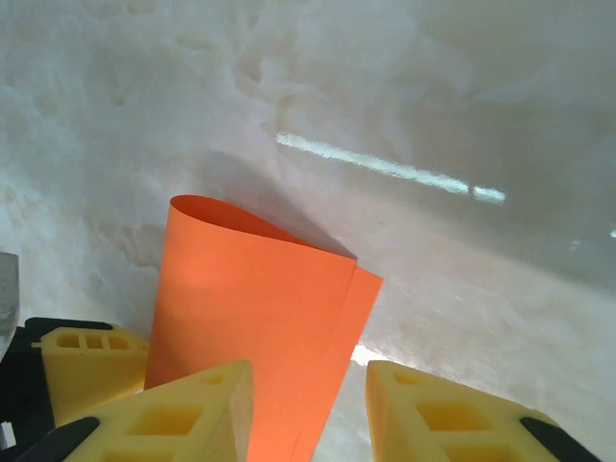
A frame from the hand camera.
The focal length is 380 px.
The distance between the lens and the spot at pixel (551, 244) is 0.112 m.
The segment joining the spot at pixel (116, 322) and the spot at pixel (437, 64) has a length of 0.219 m.
Looking through the camera, the paper at (250, 318) is about 0.146 m away.
Measured in 3D, the distance from the paper at (250, 318) to the spot at pixel (335, 22) is 0.112 m.
Along the camera's viewing axis, the spot at pixel (36, 402) is 0.163 m out.
The segment joining the spot at pixel (468, 419) and the spot at pixel (36, 402) has a length of 0.179 m.
Looking at the spot at pixel (116, 322) and the spot at pixel (437, 64), the camera sits closer to the spot at pixel (437, 64).
